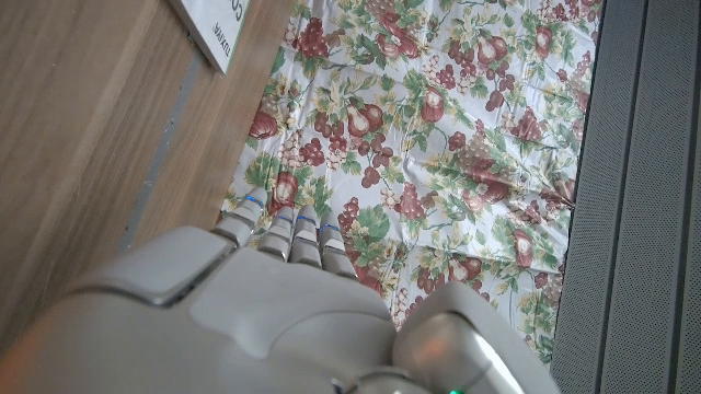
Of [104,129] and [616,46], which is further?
[616,46]

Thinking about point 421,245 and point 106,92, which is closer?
point 106,92

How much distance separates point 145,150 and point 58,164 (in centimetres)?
7.6

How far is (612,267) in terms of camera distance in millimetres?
994

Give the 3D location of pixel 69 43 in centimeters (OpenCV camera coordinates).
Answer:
(-15.3, -8.2, 13.5)

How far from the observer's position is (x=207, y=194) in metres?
0.400

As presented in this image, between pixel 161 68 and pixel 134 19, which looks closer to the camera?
pixel 134 19

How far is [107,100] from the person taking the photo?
0.169 m

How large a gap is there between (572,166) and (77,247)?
942mm

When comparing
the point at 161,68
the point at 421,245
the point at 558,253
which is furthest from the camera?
the point at 558,253

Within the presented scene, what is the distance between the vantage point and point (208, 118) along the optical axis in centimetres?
32.3

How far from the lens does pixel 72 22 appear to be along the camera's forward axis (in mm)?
133

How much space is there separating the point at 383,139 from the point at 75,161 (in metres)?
0.503

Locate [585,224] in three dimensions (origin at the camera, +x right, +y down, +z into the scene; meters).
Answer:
(1.006, 0.085, 1.019)

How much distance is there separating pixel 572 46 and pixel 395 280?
0.788 m

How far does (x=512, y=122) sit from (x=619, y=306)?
2.966 feet

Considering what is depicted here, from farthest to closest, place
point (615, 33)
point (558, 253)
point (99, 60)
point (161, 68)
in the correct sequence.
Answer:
1. point (615, 33)
2. point (558, 253)
3. point (161, 68)
4. point (99, 60)

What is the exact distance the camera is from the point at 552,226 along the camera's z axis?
0.632m

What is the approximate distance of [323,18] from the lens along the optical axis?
55.3 centimetres

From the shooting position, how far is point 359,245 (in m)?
0.525

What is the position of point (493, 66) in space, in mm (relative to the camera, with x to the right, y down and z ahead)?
(389, -333, 639)

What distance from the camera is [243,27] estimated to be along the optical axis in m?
0.343

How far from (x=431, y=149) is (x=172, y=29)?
1.710 ft
